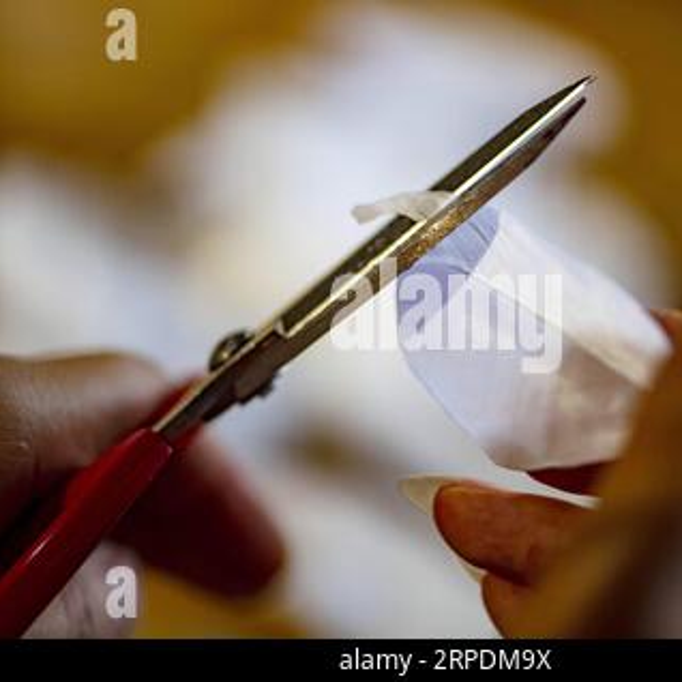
Operator: I'm trying to figure out if the point at (640,541) or the point at (530,423) is closer to the camera. Which?
Robot: point at (640,541)
Operator: I want to know how far the metal scissor blade near (374,262) is from the camera. I need it in centimetres. Leave out the unit.
Robot: 23.3
Operator: How far does the camera sit from the point at (517,547) (centimetres)? Leave out the unit.
Robot: 25.2
Operator: What's the depth to the point at (455,374) (centimetres)? Leave out the unit.
Robot: 24.1
